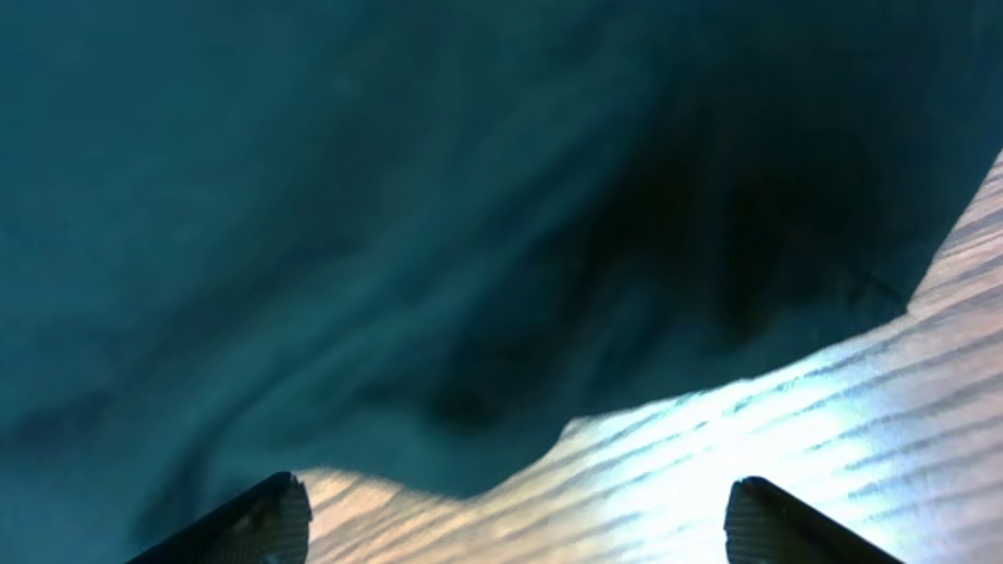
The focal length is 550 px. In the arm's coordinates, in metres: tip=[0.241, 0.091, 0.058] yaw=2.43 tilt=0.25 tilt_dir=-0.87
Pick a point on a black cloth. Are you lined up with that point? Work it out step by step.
Black cloth: pixel (387, 230)
Going straight down, the gripper lands at: (578, 335)
Gap right in the picture ≈ -0.057 m
Gap up in the picture ≈ 0.026 m
Picture right, in the arm's axes = (cos(yaw), sin(yaw)) = (cos(2.43), sin(2.43)) = (-0.757, 0.653)
Picture up, in the arm's axes = (-sin(yaw), cos(yaw)) = (-0.653, -0.757)
Move = gap right × picture right + gap up × picture up = -0.057 × (-0.757, 0.653) + 0.026 × (-0.653, -0.757) = (0.026, -0.057) m
New position = tip + move = (0.241, 0.091) + (0.026, -0.057) = (0.267, 0.034) m
Length of the move = √(0.026² + (-0.057)²) = 0.063 m
Lined up (within 0.02 m)? 0.063 ≥ 0.02, so no
